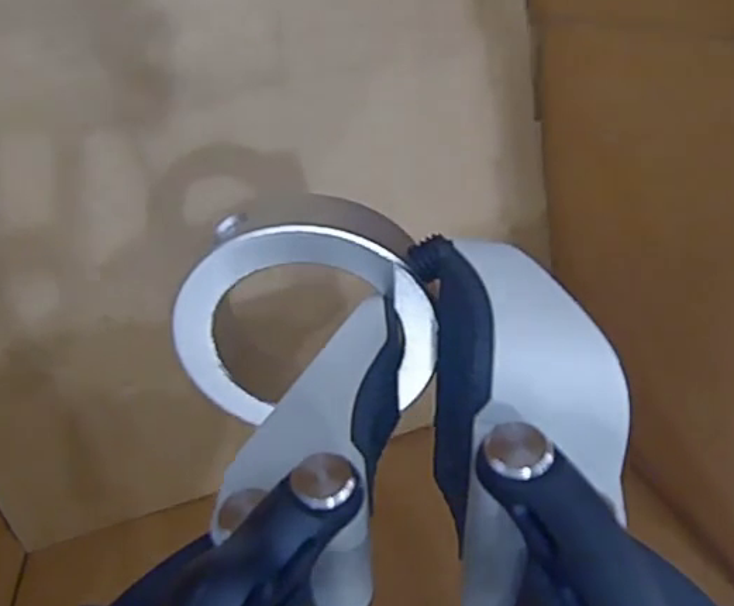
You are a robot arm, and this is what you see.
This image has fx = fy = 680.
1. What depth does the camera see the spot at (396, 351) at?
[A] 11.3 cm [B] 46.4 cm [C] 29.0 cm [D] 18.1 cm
[A] 11.3 cm
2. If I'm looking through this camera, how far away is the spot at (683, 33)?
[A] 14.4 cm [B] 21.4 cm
[A] 14.4 cm
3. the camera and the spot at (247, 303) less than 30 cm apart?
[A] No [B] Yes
[B] Yes
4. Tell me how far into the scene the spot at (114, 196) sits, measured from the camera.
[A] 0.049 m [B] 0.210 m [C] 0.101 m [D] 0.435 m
[B] 0.210 m
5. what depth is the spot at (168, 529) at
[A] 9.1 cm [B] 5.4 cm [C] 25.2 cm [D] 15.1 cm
[C] 25.2 cm
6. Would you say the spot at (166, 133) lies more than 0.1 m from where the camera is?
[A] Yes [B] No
[A] Yes
